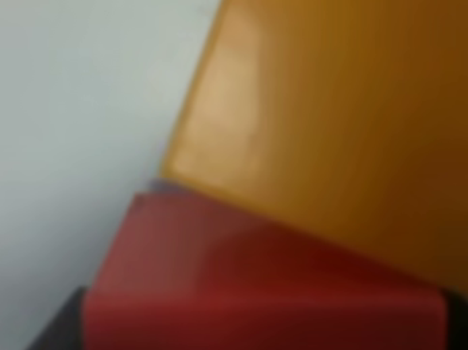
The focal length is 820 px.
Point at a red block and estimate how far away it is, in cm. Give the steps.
Pixel: (231, 325)
Edges: (84, 314), (445, 314)
Apparent size = 445 − 84 = 361 px
Real size ≈ 4.4 cm
Distance from the camera = focal length × real size / apparent size = 820 × 4.4 / 361 = 10.0 cm
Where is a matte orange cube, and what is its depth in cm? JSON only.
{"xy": [407, 42], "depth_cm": 9.7}
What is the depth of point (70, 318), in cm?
10.8
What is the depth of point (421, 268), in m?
0.099
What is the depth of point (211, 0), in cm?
14.3
